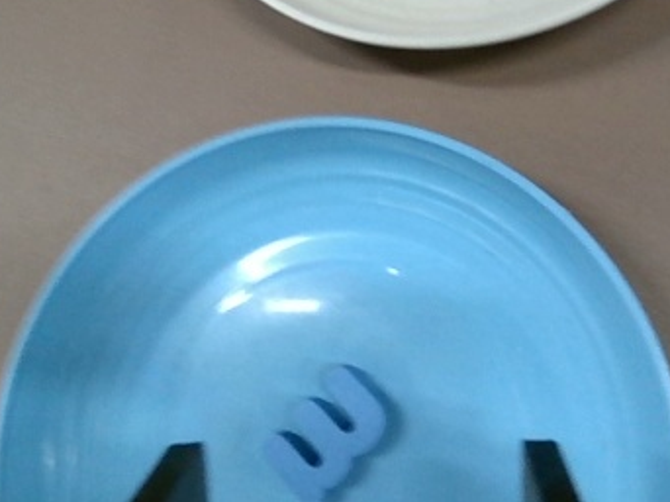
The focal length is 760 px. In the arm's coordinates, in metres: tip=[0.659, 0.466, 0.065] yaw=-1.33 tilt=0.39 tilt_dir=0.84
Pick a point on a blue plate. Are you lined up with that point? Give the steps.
Blue plate: at (430, 289)
Where the gripper would land: (421, 438)
Offset right in the image ≈ 0.003 m
Offset up in the image ≈ 0.043 m
Image right, in the arm's axes = (cos(yaw), sin(yaw)) = (cos(-1.33), sin(-1.33)) = (0.238, -0.971)
Image up, in the arm's axes = (-sin(yaw), cos(yaw)) = (0.971, 0.238)
Move = offset right × image right + offset up × image up = 0.003 × (0.238, -0.971) + 0.043 × (0.971, 0.238) = (0.042, 0.007) m
Goal = tip + move = (0.659, 0.466) + (0.042, 0.007) = (0.701, 0.473) m
Length of the move = √(0.042² + 0.007²) = 0.043 m
Lined up (within 0.02 m)? 0.043 ≥ 0.02, so no
